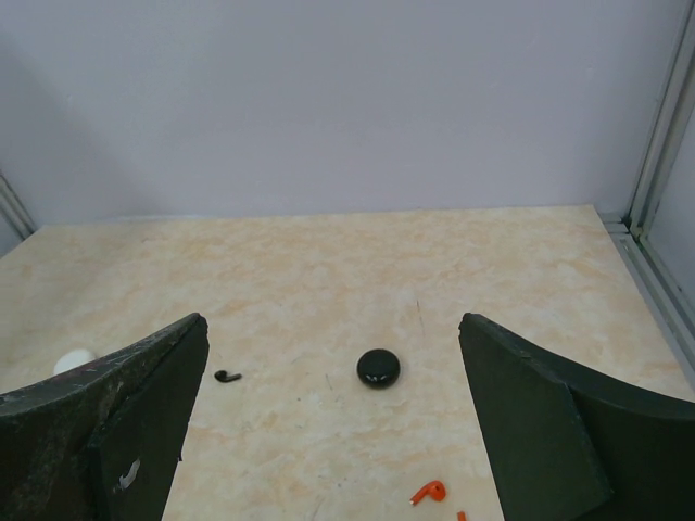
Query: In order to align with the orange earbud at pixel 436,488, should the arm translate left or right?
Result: right
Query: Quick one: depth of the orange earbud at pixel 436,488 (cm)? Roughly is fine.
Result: 37
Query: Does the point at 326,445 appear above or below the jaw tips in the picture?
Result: below
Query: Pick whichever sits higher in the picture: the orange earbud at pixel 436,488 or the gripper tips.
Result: the gripper tips
